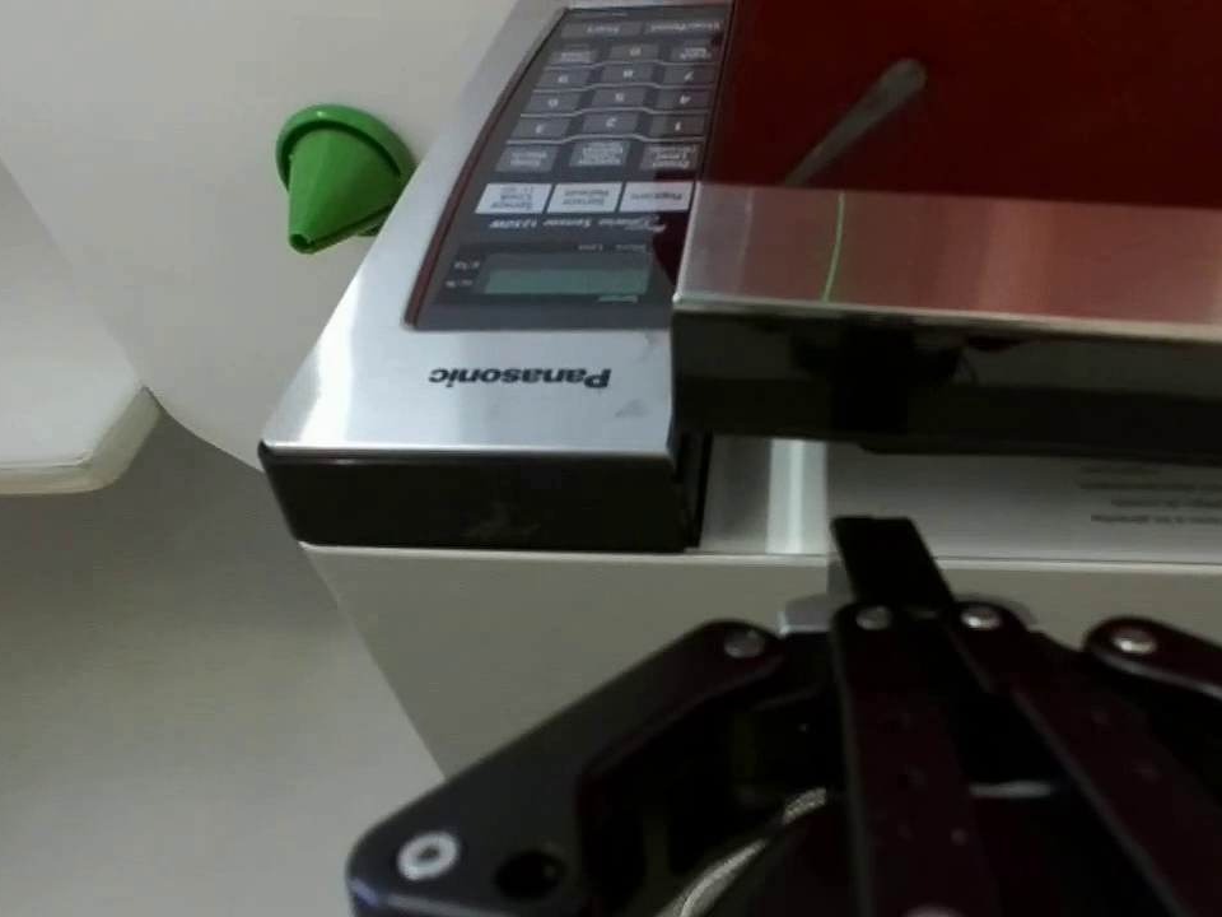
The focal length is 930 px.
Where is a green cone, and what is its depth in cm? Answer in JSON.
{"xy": [344, 157], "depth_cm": 45.4}
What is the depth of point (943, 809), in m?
0.084
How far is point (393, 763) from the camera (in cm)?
66.9
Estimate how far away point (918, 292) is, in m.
0.167
